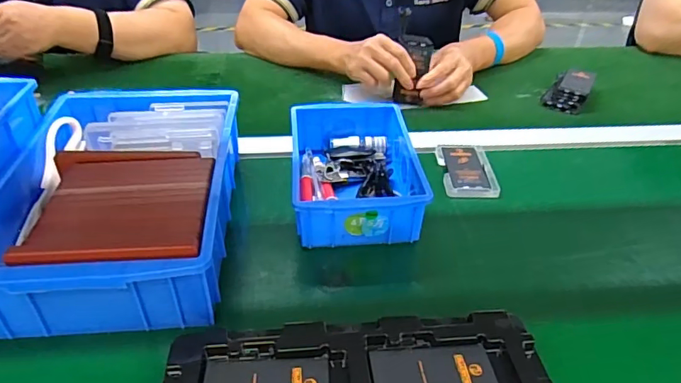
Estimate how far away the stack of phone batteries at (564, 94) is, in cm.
75.9
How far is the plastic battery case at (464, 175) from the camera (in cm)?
60.8
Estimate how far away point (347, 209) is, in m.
0.526
